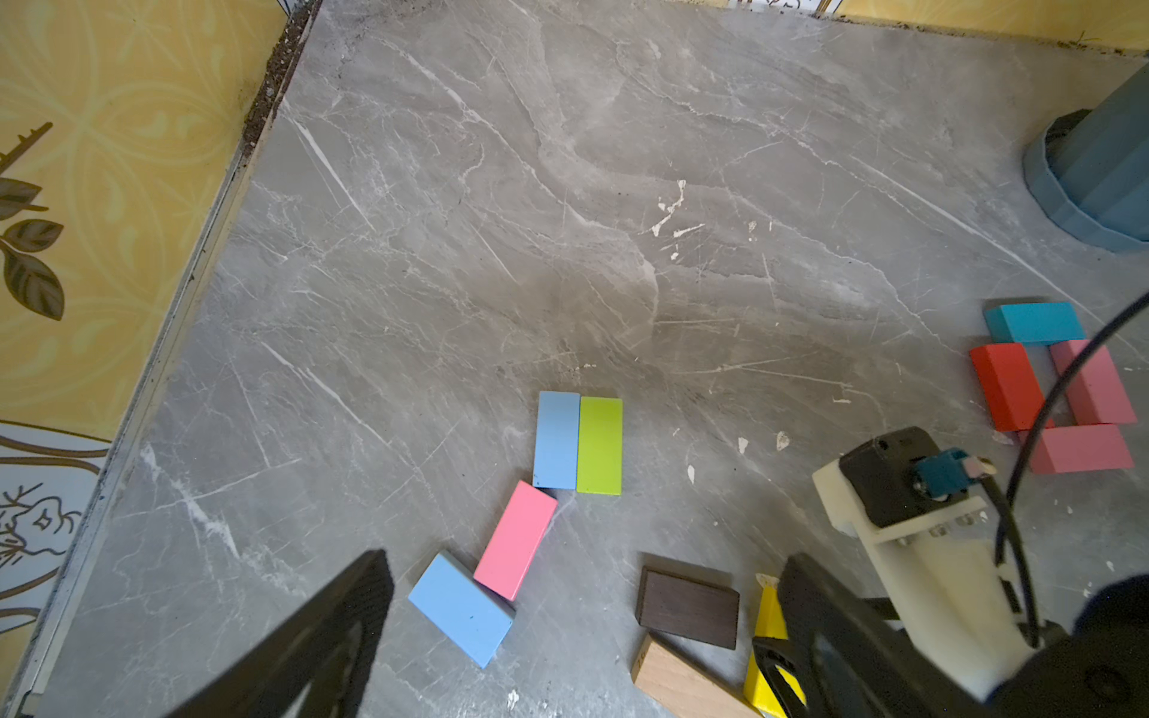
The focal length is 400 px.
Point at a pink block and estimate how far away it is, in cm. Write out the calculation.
Position in the image: (516, 538)
Edge pixels: (494, 530), (536, 550)
Span in the image = √((536 − 494)² + (550 − 530)²) = 47 px
Actual span ≈ 2.9 cm
Depth = focal length × actual span ÷ span in the image = 400 × 2.9 ÷ 47 = 24.7 cm
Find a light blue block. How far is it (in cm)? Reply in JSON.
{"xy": [462, 609], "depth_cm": 24.1}
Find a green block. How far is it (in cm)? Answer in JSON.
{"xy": [600, 445], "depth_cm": 27.2}
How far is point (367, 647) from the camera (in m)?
0.091
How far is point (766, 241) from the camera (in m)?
0.343
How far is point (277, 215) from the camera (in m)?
0.331
